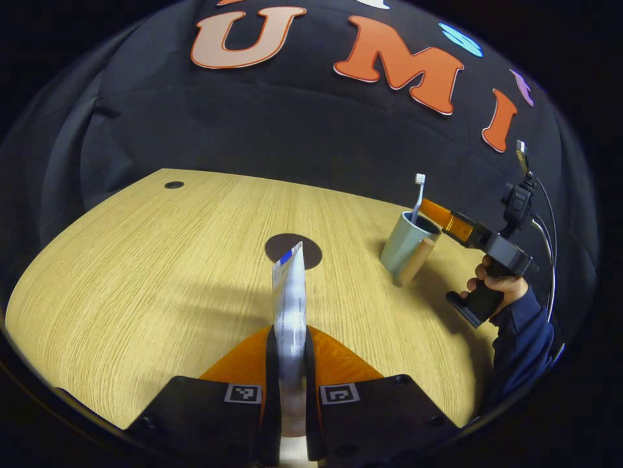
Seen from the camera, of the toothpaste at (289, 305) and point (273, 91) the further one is point (273, 91).
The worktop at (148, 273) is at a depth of 25.4 centimeters.
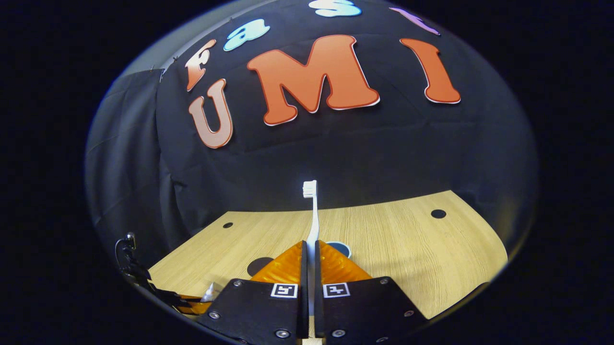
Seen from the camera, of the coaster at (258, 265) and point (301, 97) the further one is point (301, 97).
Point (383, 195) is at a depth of 52.0 centimeters.
